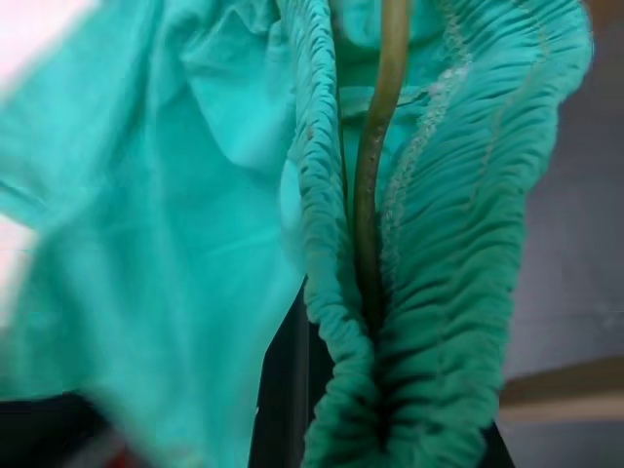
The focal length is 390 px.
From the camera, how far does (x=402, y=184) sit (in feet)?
0.253

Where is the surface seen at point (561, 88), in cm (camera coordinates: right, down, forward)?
(4.3, -2.5, 6.5)

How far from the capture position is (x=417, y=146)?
8.1 cm

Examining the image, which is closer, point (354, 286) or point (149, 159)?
point (354, 286)

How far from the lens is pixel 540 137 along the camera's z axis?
0.062m

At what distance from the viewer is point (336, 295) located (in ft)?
0.201

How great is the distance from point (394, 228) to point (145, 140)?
141 mm

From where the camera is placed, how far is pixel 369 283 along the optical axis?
68mm

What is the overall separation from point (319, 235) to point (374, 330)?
0.019 metres

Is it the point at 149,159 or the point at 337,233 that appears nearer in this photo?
the point at 337,233

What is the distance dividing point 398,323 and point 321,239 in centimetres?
1.9

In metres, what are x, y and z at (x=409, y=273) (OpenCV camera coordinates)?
(0.017, 0.007, 0.066)

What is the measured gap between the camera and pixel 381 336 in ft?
0.208

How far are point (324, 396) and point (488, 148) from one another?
0.165 feet

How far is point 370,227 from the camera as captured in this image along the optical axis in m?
0.072

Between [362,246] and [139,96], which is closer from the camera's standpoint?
[362,246]

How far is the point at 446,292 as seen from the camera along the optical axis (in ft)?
0.197

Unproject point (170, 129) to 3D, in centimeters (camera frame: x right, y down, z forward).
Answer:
(-6.1, -4.6, 16.9)

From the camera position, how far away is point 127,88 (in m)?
0.176
